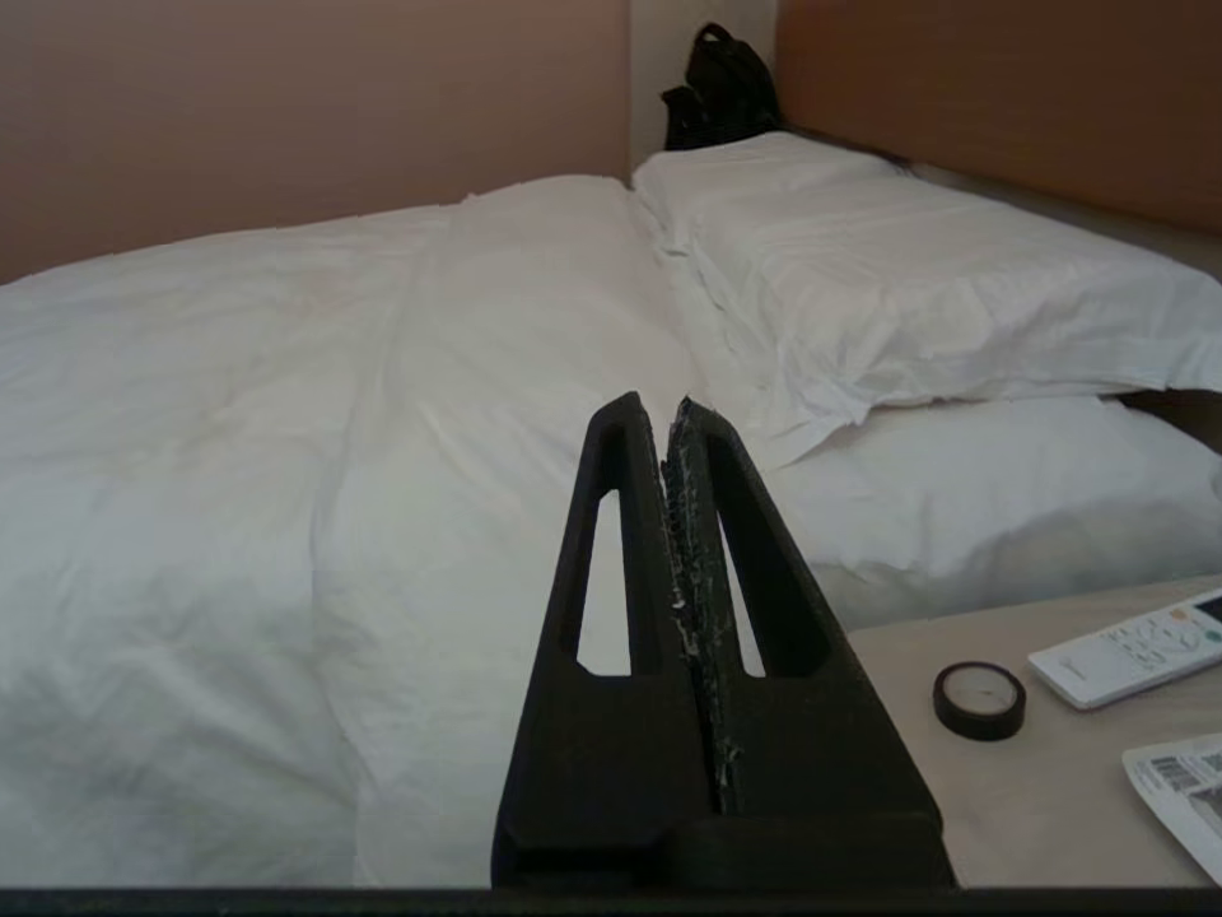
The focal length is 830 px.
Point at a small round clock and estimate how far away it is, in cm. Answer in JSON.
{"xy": [979, 699], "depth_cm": 53.3}
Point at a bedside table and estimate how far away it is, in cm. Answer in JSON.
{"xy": [1059, 790], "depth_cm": 47.7}
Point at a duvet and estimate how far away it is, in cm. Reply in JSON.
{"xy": [168, 419], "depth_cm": 90.2}
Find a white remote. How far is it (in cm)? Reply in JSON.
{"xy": [1171, 641], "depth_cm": 54.2}
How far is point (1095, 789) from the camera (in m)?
0.473
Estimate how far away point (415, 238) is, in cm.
168.6
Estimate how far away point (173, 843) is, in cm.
66.2
